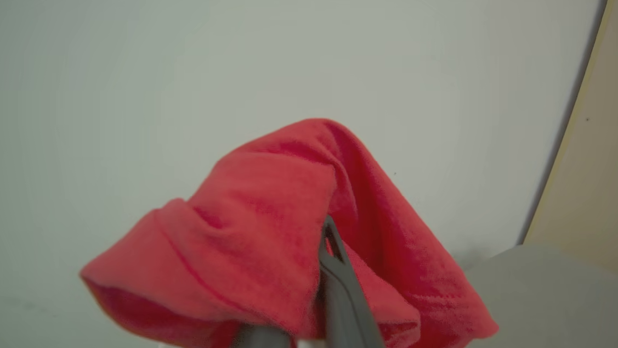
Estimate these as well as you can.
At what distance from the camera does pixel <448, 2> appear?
About 0.390m
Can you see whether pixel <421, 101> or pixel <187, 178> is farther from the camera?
Pixel <421, 101>
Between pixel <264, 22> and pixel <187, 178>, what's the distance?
About 0.182m
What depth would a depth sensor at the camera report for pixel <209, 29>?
About 0.272m
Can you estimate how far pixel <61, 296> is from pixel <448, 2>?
About 0.601m
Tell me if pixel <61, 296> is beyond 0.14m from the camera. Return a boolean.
True
